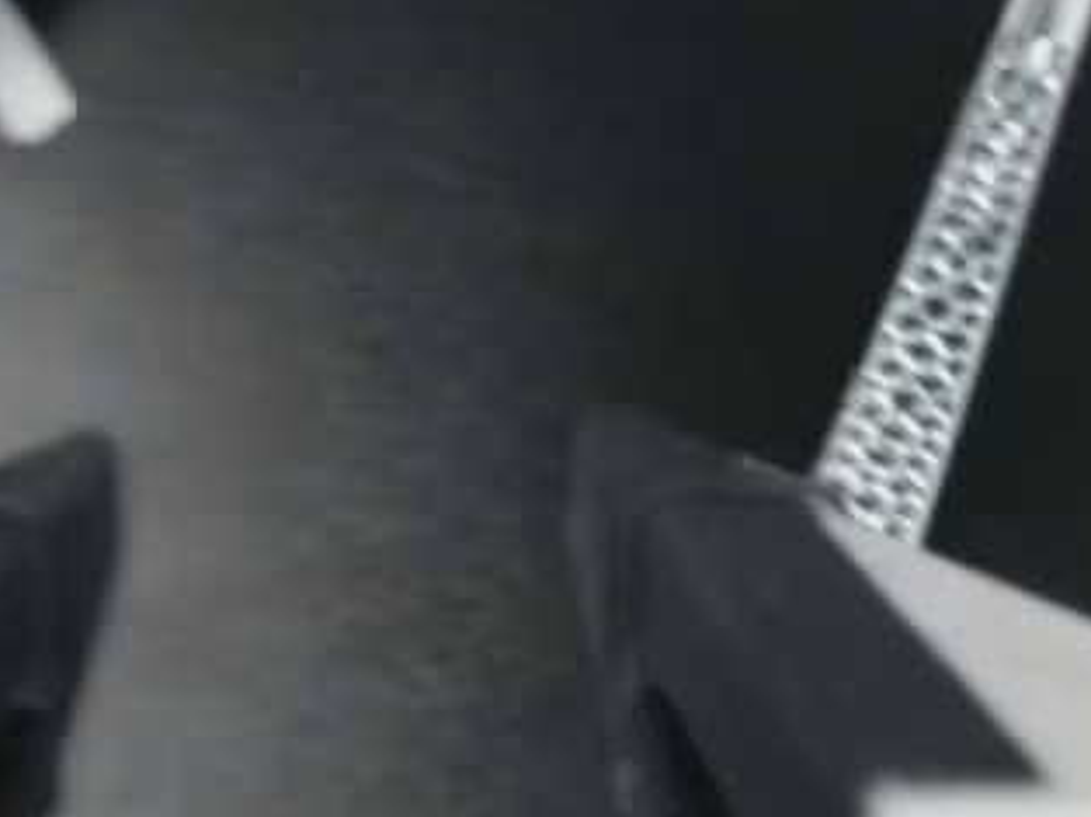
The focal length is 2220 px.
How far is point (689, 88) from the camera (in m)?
0.25
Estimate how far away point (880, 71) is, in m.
0.24
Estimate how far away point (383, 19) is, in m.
0.26
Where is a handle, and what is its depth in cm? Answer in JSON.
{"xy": [891, 450], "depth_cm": 24.8}
